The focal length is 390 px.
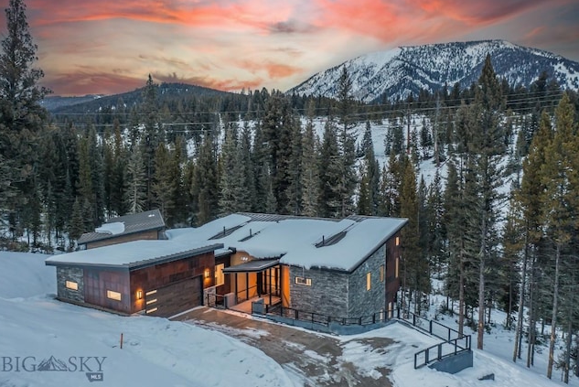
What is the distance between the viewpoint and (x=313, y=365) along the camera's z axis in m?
13.8

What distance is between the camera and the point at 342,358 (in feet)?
47.8

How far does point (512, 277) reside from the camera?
122 feet

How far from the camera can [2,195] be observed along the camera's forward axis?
2789 cm

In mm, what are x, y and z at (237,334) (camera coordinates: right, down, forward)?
(-2201, 5945, 16367)

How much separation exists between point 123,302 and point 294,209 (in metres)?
27.1

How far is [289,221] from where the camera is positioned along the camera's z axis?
92.4 feet

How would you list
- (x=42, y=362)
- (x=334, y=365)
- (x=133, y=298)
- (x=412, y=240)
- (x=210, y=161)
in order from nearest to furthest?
(x=42, y=362) < (x=334, y=365) < (x=133, y=298) < (x=412, y=240) < (x=210, y=161)

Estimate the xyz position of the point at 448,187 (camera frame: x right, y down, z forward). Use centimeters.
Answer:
(1619, -65, 3953)

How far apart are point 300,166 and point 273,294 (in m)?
22.1

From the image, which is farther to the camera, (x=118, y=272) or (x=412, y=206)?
(x=412, y=206)

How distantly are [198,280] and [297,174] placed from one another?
24123 millimetres

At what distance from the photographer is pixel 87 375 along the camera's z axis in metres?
9.83

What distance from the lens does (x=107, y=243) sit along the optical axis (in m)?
27.4

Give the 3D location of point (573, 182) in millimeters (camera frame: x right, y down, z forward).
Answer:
(16223, -627, 22183)

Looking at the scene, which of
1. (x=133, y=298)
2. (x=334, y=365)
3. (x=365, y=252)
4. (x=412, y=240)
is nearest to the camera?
(x=334, y=365)

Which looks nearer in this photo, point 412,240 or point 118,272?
point 118,272

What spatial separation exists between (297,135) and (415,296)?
70.0ft

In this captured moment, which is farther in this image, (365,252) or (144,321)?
(365,252)

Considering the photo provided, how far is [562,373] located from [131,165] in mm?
45570

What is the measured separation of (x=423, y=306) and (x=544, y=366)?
13.0m

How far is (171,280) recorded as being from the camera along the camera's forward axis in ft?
62.1

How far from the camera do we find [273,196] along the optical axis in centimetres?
4162
